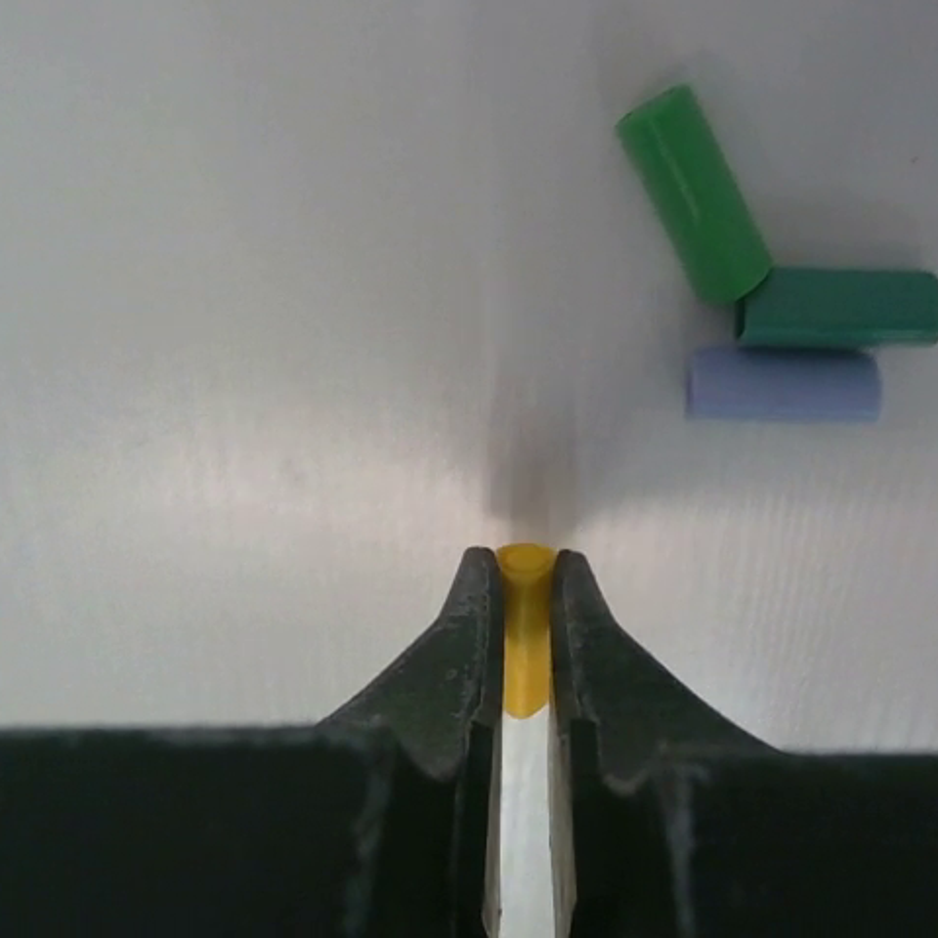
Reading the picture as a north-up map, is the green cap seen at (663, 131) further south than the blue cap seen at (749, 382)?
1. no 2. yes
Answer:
1
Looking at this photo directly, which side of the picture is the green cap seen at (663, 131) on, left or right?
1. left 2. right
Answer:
2
